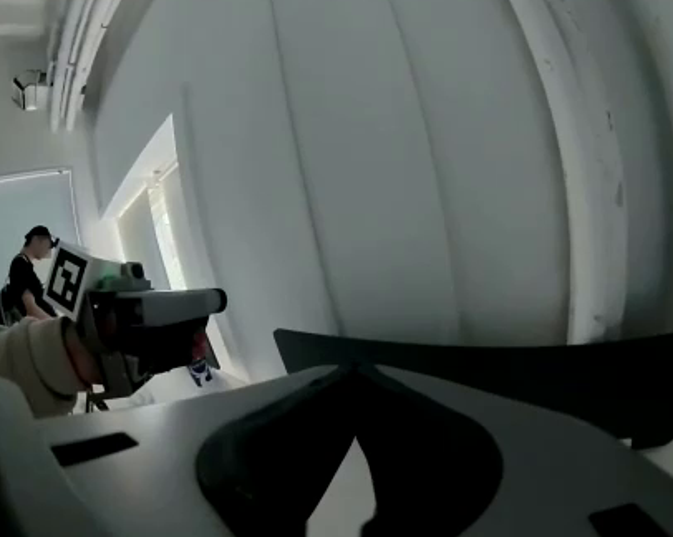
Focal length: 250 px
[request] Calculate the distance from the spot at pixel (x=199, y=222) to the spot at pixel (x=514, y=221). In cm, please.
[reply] 88.6
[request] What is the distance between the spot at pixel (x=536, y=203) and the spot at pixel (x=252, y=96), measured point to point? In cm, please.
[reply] 69.2
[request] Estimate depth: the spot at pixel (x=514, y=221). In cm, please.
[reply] 34.7
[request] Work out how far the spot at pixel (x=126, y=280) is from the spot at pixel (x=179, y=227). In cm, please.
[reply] 116.8
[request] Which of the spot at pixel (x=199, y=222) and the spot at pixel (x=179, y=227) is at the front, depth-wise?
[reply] spot at pixel (x=199, y=222)
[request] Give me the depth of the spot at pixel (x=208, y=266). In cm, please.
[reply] 82.9
